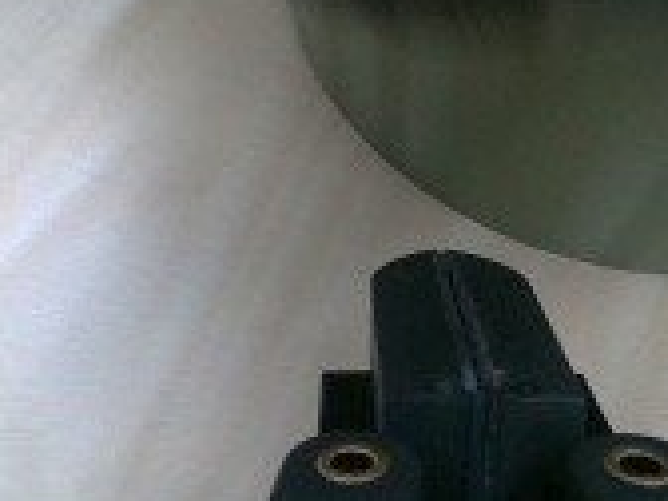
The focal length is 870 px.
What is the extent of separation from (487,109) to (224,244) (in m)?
0.060

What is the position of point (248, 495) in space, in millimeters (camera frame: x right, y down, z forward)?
(-15, 43, 150)

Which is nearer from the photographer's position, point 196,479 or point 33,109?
point 196,479

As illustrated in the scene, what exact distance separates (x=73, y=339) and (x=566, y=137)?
96 mm

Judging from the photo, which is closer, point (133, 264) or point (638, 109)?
point (638, 109)

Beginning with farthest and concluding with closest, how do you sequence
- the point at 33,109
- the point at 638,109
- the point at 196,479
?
the point at 33,109 > the point at 196,479 > the point at 638,109

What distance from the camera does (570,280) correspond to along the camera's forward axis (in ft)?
0.563

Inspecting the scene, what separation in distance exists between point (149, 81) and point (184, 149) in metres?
0.020

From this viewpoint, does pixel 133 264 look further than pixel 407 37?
Yes

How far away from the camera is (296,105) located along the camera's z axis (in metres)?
0.189

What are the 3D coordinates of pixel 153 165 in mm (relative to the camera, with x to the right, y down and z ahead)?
(-37, -18, 181)

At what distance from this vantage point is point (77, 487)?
0.150m

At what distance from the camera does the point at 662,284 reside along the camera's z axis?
0.172m

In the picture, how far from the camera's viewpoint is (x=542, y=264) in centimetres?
17.3

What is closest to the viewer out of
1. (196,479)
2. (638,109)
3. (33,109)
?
(638,109)

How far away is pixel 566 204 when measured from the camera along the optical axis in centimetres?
15.6

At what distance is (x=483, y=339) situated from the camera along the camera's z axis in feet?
0.296

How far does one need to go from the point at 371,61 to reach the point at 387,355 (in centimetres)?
8.4

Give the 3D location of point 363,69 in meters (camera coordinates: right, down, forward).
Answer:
(0.006, -0.034, 0.164)

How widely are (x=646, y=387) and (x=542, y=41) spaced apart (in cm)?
7.6

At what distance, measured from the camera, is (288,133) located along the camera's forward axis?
0.186 metres

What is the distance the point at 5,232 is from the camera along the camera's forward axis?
0.173m

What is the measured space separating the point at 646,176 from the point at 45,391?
11.2 centimetres
